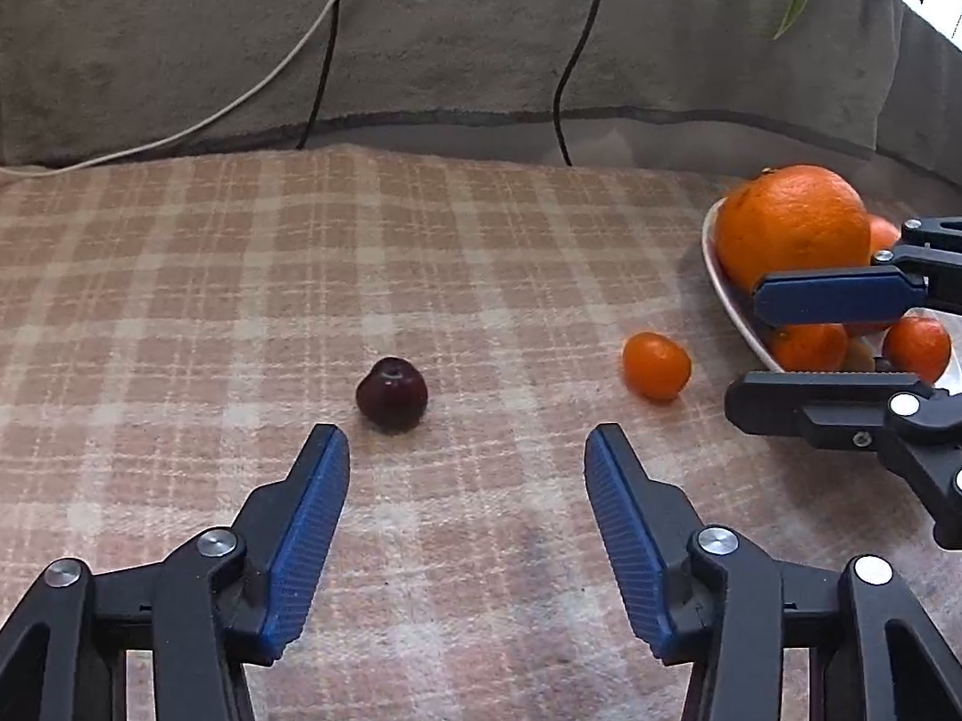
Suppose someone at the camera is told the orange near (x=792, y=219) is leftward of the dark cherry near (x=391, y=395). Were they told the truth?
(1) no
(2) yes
(1) no
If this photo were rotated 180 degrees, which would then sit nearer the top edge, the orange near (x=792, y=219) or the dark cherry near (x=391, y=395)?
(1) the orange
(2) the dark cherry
(2) the dark cherry
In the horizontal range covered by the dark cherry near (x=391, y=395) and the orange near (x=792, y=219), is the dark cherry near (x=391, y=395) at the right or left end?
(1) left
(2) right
(1) left
